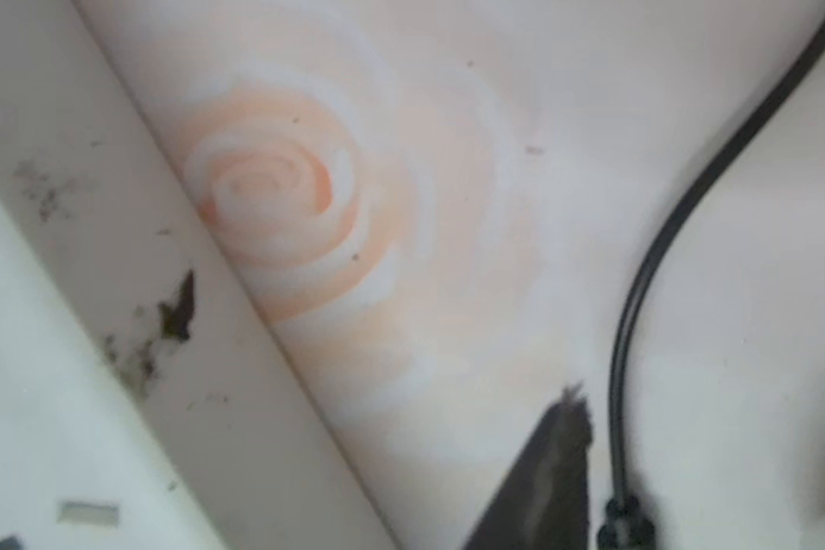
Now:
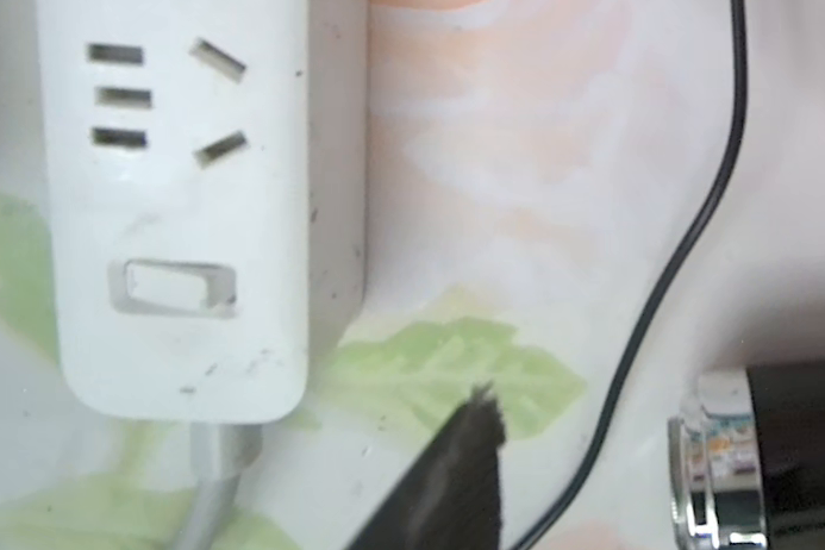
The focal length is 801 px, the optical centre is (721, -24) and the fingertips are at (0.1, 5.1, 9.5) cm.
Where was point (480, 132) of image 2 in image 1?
[449, 394]
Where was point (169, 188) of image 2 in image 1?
out of view
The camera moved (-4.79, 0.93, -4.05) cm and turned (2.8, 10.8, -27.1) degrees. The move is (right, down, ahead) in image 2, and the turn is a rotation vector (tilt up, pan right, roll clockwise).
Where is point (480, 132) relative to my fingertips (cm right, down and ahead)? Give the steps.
In image 1: (449, 394)
Lens distortion: small
Corrected for the turn = (449, 394) rotated by (-2.8, -10.8, 27.1) degrees = (61, 261)
Disparity in x = 61 - 480 = -419 px
Pixels from centre = 61 - 721 = -660 px
Depth = (focal length * move right - pixels from centre * move ahead) / disparity = (801 * (-4.79) - (-660) * (-4.05)) / (-419) = (-3836.79 - 2673) / (-419) = -6509.79 / (-419) = 15.5 cm
Right of the camera: about -4.7 cm
Down from the camera: about 2.8 cm
From the fingertips = (right, down, depth) - fingertips = (-4.7, 2.8, 15.5) - (0.1, 5.1, 9.5) = (-4.8, -2.3, 6.0) cm
Would closing now pinch that exact spot? no
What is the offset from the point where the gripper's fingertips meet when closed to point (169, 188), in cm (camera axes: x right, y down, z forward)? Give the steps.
In image 1: out of view, so can't triangulate
Depth: about 13.1 cm
Right of the camera: about -9.0 cm
Down from the camera: about 3.2 cm
From the fingertips = (right, down, depth) - fingertips = (-9.0, 3.2, 13.1) - (0.1, 5.1, 9.5) = (-9.1, -1.9, 3.6) cm
Would closing now pinch that exact spot? no
